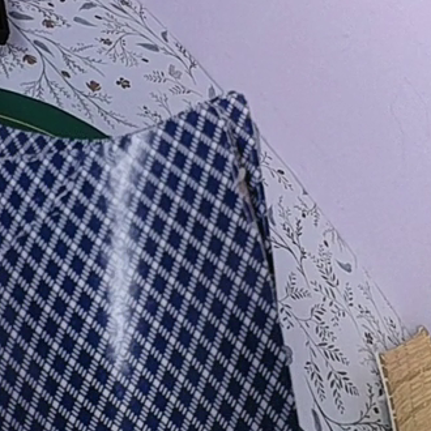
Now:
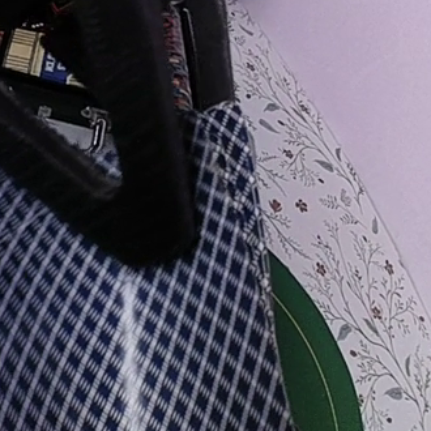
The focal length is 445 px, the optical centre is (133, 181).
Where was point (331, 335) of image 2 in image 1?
hidden
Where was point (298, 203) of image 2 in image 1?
[119, 81]
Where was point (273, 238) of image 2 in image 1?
[93, 113]
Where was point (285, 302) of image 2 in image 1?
hidden
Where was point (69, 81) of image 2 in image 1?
out of view
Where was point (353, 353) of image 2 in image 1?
hidden
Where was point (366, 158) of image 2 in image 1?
[192, 34]
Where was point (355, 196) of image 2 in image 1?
[187, 70]
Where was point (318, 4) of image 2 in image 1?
out of view
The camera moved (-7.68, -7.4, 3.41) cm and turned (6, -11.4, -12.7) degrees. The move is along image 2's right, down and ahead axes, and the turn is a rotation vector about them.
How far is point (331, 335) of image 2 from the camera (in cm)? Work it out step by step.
In image 1: hidden, so can't triangulate
Depth ~ 37.3 cm
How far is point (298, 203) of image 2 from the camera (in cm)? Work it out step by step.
In image 1: (119, 81)
Lens distortion: too large to triangulate
Depth ~ 45.6 cm
